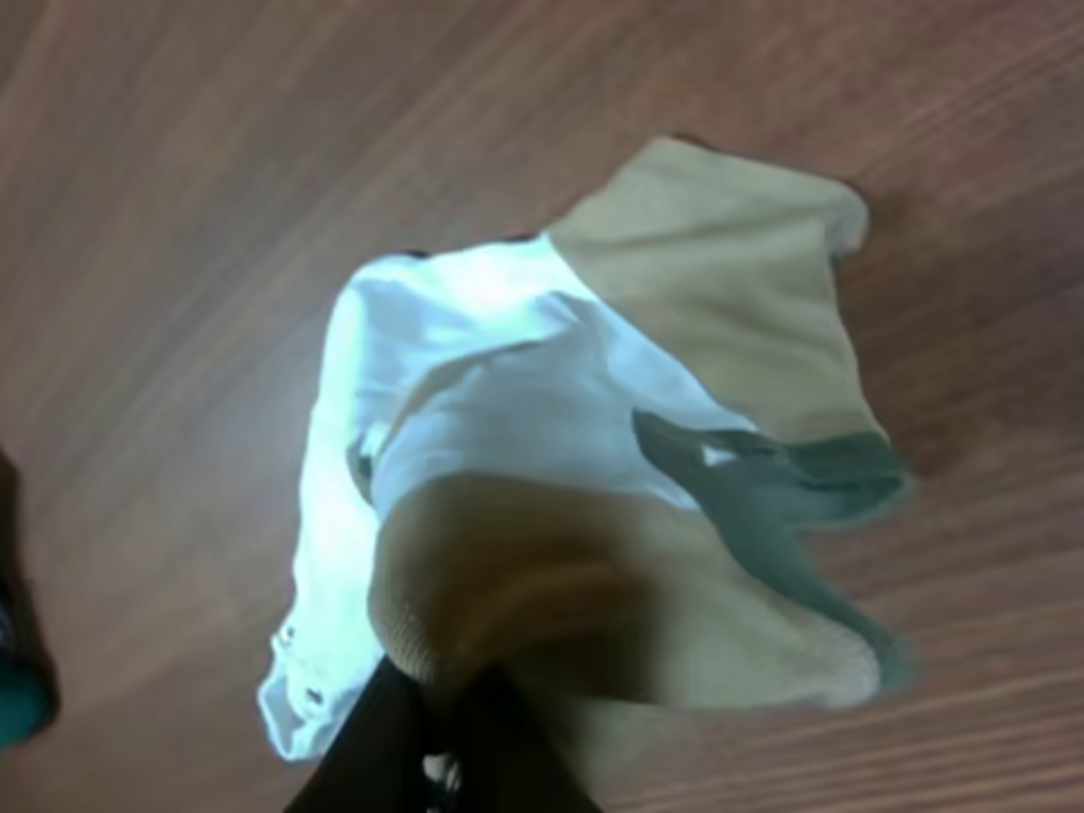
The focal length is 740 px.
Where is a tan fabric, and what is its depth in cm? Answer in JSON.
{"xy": [705, 240], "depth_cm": 23.1}
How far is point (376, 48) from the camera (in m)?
0.305
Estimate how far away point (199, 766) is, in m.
0.450
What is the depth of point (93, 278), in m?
0.445
